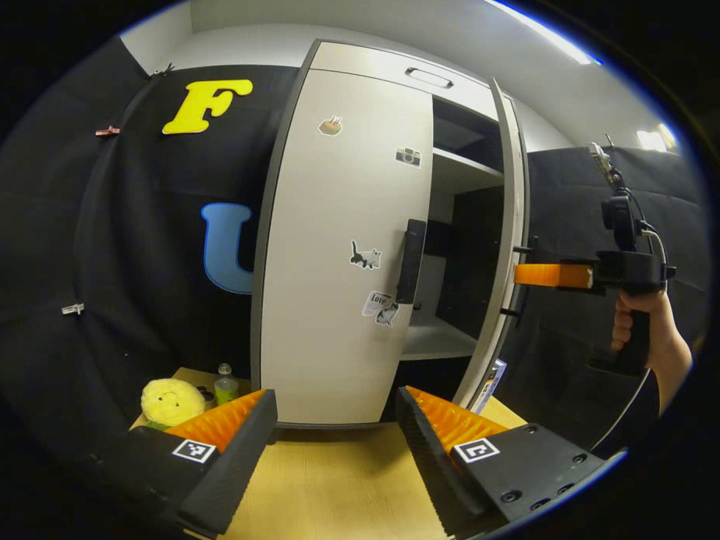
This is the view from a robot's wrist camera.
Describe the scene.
A pale cabinet decorated with stickers stands on a light wooden table, with one door open to show its shelves. Black cloth with a yellow F and a blue U hangs behind it, and a yellow plush toy and a bottle sit to the left. Orange-tipped gripper jaws are in the foreground, and a hand holds another gripper at the right.
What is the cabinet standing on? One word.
Table
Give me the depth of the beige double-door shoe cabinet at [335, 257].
Roughly 38.1 centimeters.
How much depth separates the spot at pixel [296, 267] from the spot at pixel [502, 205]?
Roughly 15.0 centimeters.
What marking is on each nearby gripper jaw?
Each has a square black-and-white marker, like a fiducial tag.
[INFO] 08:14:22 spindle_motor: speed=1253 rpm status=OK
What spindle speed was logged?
1253 rpm
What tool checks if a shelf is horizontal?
A spirit level
